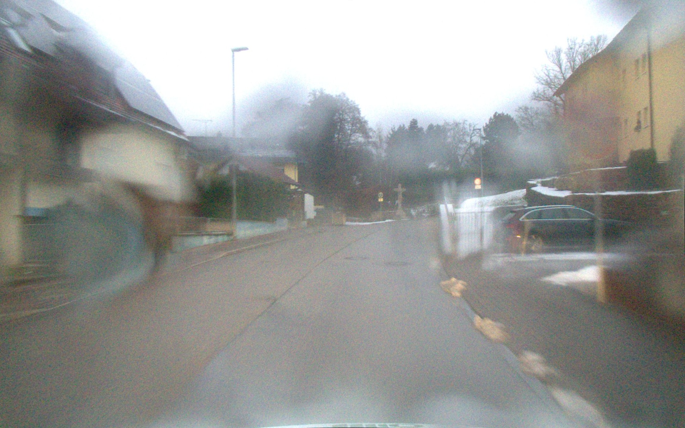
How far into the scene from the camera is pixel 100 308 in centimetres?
883

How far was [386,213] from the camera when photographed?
6383 centimetres

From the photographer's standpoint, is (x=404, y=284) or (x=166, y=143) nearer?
(x=404, y=284)

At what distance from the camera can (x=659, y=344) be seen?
621 centimetres

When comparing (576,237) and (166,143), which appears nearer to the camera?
(576,237)

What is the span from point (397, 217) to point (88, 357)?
181ft

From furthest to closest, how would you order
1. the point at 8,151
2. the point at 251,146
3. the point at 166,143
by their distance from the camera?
the point at 251,146
the point at 166,143
the point at 8,151

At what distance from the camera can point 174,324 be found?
7655mm

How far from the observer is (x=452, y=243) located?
73.4 feet

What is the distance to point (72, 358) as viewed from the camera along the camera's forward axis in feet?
19.7

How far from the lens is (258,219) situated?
94.5 feet

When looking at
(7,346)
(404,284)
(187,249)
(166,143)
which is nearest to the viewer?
(7,346)

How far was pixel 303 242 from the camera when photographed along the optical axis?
2481cm

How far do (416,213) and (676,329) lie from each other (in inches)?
2273

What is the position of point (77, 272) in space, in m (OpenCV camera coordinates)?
(-6.15, 1.35, 13.11)

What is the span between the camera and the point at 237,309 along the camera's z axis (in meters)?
8.72

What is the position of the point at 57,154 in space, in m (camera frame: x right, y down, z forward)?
(-7.38, -1.35, 14.64)

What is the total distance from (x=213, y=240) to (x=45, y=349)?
1616cm

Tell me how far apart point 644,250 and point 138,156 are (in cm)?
1728

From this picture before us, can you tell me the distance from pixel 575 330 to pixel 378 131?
73.5 m

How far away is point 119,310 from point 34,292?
8.26 ft

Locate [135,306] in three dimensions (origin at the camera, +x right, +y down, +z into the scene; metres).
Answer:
(-3.36, 1.44, 9.09)

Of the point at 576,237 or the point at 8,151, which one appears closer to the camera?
the point at 8,151
